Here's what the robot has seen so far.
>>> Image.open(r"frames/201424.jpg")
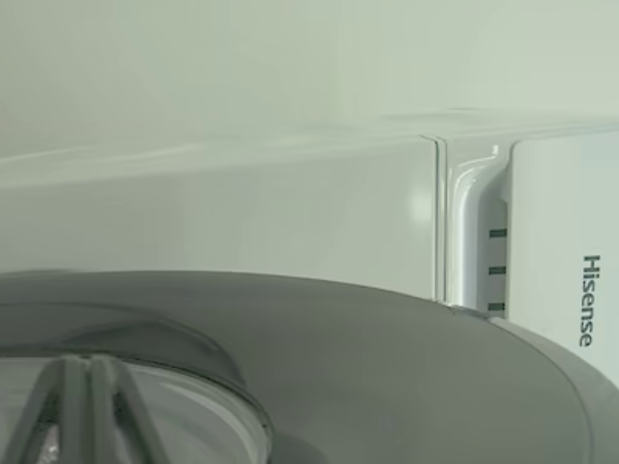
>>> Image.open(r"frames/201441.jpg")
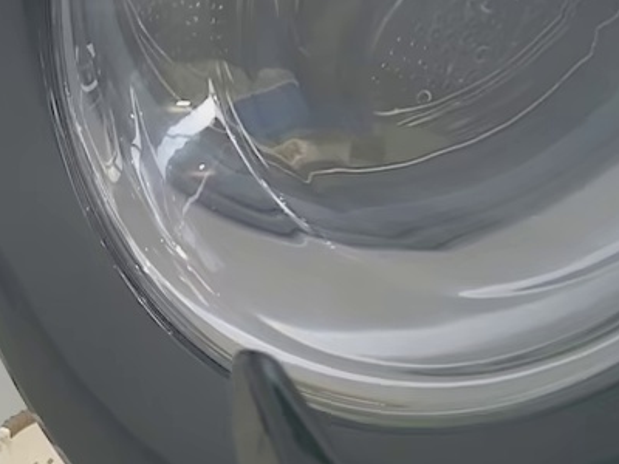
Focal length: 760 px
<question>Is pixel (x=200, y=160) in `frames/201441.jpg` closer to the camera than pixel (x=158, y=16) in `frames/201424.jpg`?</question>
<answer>yes</answer>
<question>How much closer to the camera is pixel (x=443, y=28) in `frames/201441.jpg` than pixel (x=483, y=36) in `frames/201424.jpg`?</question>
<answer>585 millimetres</answer>
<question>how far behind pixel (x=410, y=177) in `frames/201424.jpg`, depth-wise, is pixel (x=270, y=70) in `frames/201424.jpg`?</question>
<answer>583 millimetres</answer>
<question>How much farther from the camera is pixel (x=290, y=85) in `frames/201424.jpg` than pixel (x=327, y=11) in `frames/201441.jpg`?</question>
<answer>594 millimetres</answer>
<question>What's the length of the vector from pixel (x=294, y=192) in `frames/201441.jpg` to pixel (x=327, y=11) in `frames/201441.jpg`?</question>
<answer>105 millimetres</answer>
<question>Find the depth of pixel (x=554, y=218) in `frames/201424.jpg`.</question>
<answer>444 millimetres</answer>
